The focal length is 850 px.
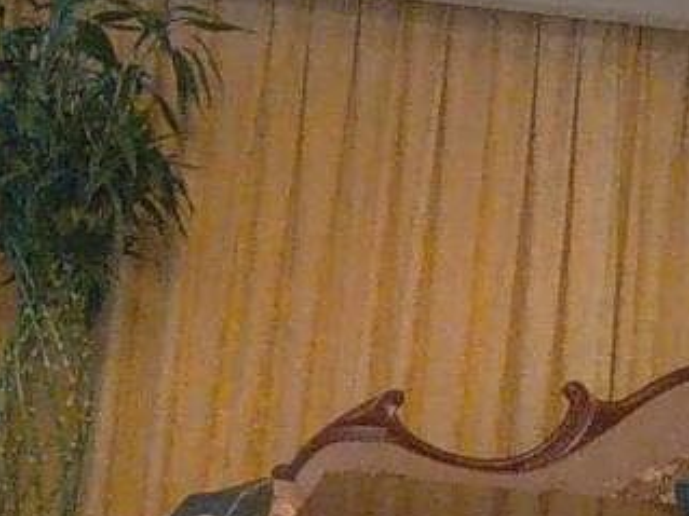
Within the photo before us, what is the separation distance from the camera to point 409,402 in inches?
120.26

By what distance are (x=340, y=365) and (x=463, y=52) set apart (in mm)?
1270

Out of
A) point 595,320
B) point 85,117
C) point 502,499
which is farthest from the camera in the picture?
point 595,320

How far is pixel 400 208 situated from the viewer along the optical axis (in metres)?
3.188

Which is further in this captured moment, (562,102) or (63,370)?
(562,102)

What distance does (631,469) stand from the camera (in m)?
2.431

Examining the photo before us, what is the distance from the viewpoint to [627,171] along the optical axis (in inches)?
124.67

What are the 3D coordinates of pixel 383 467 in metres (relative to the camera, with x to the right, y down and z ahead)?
(0.118, 0.621, 2.496)

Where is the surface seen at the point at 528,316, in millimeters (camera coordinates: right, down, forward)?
(679, 215, 3086)

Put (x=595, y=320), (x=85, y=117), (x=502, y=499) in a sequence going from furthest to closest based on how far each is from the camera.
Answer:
(x=595, y=320) → (x=85, y=117) → (x=502, y=499)

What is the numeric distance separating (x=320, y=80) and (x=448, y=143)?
53.6cm

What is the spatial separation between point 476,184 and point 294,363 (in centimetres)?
94.9

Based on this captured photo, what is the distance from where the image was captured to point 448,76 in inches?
127.32

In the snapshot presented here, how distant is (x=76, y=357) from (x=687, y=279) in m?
2.164

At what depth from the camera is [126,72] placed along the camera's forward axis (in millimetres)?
2668

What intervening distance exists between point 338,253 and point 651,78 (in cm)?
137.9

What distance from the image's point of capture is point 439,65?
3240 mm

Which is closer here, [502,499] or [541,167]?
[502,499]

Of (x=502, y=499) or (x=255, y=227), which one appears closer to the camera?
(x=502, y=499)

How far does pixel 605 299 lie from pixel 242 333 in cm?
134.9

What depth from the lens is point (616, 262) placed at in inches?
123.70

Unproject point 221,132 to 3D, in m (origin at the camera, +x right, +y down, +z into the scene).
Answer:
(-0.451, -0.466, 3.272)

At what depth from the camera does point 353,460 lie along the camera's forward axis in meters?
2.524
